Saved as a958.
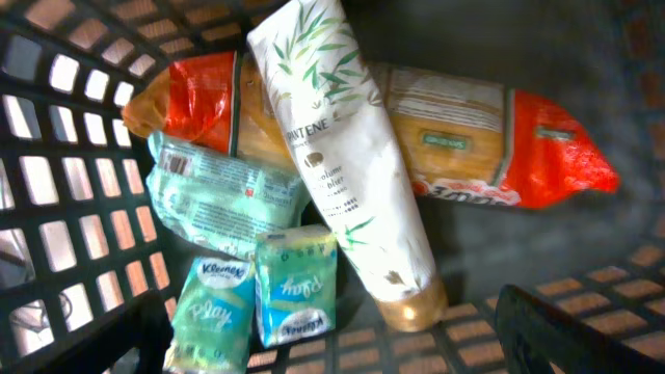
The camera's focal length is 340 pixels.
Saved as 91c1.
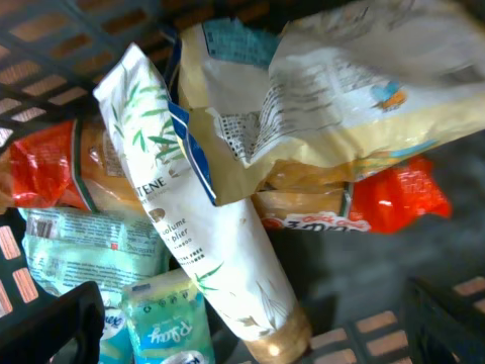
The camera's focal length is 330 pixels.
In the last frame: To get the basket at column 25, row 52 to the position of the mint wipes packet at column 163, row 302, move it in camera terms 6.4 cm right, 15.2 cm down and 4.2 cm forward.
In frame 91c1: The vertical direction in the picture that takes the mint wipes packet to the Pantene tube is up.
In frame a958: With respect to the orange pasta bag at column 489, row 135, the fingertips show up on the left side of the frame.
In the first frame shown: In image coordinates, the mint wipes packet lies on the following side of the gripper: left.
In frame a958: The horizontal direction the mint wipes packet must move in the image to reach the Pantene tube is right.
